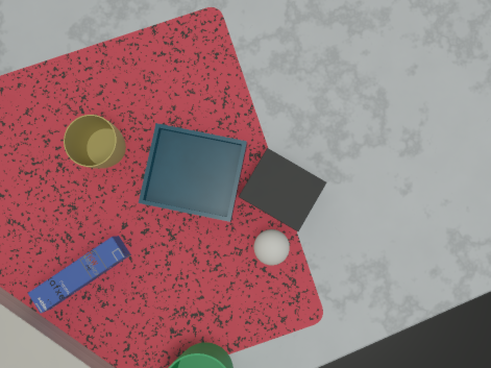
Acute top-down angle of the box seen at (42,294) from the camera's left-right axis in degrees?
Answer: 34 deg
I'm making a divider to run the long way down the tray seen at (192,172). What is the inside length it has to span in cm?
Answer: 9.6 centimetres
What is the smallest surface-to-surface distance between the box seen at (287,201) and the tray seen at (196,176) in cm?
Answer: 0.4 centimetres
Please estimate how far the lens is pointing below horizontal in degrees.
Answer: 86 deg
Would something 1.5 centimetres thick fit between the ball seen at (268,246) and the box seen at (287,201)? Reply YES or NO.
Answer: NO
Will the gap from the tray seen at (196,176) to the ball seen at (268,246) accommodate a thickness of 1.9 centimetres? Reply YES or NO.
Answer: YES
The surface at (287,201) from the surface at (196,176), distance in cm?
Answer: 11.4 centimetres
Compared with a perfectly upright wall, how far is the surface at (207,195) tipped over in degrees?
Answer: 90 deg
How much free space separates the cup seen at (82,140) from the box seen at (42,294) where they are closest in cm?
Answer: 7.6 centimetres
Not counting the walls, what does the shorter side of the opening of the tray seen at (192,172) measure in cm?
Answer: 8.3 centimetres
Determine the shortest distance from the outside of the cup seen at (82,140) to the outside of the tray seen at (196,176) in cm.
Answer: 2.8 centimetres
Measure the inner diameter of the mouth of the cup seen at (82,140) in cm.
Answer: 5.3 centimetres
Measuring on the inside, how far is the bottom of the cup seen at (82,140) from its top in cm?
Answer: 7.0 centimetres
